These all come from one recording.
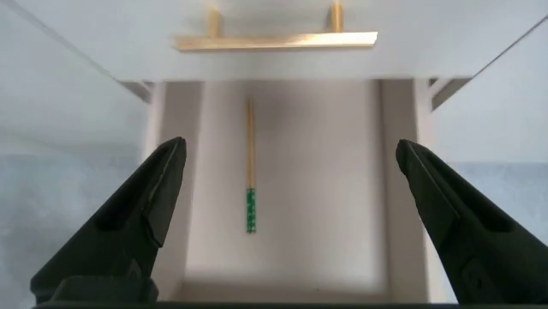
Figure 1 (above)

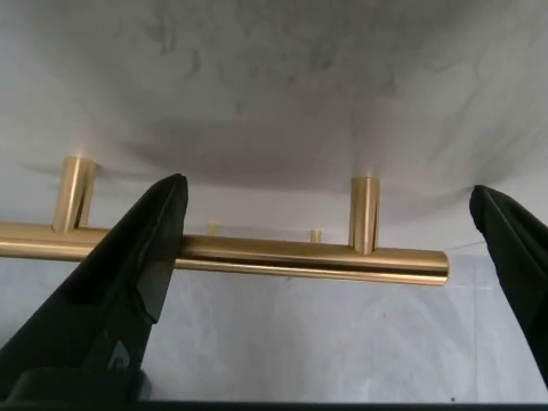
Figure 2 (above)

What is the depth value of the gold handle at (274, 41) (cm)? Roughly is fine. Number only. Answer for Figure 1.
21
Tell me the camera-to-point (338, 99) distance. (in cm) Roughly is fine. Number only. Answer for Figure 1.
47
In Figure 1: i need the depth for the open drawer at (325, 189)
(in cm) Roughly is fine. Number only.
45
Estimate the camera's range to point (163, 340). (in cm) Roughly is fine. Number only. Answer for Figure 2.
50
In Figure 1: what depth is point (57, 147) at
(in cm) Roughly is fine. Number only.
52
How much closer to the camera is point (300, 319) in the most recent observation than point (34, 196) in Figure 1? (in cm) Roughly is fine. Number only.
39
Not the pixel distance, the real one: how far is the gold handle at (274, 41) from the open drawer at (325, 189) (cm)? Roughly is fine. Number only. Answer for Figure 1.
29
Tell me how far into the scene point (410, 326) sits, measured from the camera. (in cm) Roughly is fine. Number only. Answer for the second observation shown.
49
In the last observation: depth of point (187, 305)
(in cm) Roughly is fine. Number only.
50
